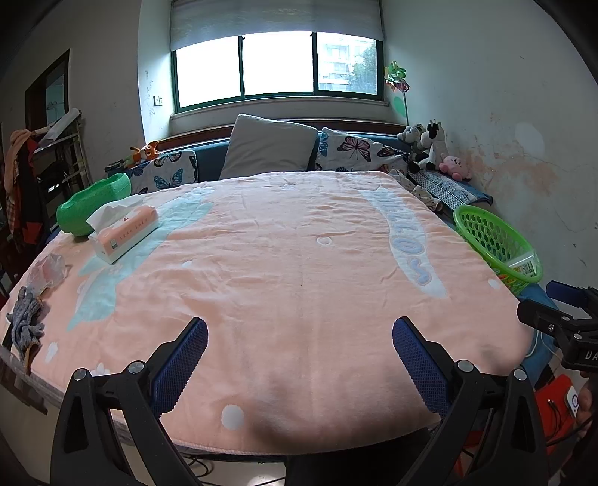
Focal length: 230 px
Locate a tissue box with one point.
(125, 234)
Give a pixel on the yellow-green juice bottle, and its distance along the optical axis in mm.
no yellow-green juice bottle in view
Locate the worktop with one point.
(299, 262)
